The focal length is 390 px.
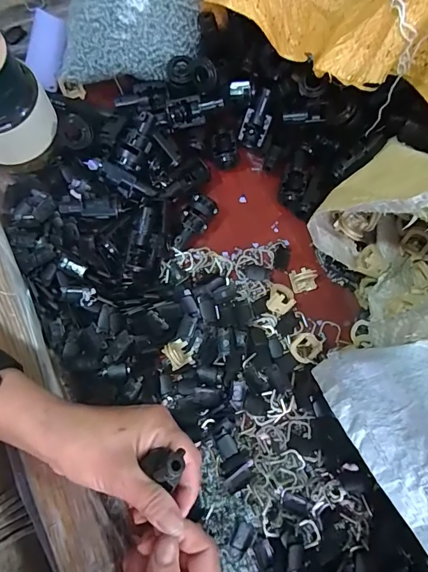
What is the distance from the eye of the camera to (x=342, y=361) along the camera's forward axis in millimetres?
288

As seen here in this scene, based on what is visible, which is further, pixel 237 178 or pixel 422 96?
pixel 237 178

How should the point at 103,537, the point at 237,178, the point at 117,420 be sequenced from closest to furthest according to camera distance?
1. the point at 117,420
2. the point at 103,537
3. the point at 237,178

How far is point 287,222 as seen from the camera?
0.37 meters

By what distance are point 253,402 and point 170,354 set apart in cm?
8.0

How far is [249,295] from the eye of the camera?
349 millimetres

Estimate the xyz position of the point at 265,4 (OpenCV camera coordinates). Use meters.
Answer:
(0.041, -0.222, 0.308)

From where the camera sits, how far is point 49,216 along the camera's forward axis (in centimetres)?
34.3

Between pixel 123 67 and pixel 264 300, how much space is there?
0.805 ft

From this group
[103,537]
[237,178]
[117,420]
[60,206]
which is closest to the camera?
[117,420]

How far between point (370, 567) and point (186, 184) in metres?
0.34

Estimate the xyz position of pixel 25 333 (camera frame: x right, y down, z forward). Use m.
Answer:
(-0.155, 0.039, 0.320)

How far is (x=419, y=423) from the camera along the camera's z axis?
240mm

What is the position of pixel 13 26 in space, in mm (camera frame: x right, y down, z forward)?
(-193, -249, 375)

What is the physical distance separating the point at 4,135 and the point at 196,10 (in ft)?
0.64

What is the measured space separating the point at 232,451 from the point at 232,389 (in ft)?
0.15

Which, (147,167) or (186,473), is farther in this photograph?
(147,167)

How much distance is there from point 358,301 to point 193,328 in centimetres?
15.4

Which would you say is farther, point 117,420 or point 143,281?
point 143,281

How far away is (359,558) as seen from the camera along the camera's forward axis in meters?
0.29

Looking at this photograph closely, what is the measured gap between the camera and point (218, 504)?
0.983 feet

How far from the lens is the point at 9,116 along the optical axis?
308 mm

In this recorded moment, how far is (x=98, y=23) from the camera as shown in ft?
1.06
